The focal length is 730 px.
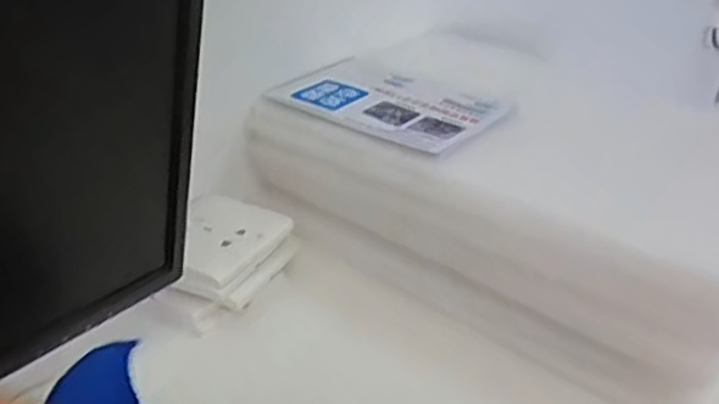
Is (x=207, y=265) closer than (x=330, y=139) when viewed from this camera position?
Yes

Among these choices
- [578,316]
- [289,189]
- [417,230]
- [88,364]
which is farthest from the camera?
[289,189]

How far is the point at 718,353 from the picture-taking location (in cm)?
41.2

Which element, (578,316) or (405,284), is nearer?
(578,316)

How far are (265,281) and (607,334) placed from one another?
229 mm

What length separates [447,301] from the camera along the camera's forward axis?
20.11 inches

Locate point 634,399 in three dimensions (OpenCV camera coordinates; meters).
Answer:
(0.165, 0.119, 0.440)

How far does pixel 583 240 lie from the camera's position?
0.44m

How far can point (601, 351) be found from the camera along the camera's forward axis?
1.481 ft

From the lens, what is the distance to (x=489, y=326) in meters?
0.49

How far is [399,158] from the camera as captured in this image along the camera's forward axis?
0.51m

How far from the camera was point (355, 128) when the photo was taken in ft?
1.76

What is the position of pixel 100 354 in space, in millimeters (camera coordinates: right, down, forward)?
(-82, 48, 232)

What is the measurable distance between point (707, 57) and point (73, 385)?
215.6 cm

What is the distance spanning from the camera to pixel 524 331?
1.575 ft

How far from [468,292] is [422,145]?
0.11m

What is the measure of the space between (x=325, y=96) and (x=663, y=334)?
30.1 cm

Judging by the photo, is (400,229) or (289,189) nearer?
(400,229)

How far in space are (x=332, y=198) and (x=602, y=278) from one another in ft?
0.70

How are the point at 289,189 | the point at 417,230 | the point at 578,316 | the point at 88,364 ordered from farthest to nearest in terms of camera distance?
the point at 289,189
the point at 417,230
the point at 578,316
the point at 88,364

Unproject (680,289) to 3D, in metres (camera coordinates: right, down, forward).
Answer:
(0.182, 0.049, 0.416)

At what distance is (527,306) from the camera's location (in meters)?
0.48

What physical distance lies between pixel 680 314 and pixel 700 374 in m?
0.04
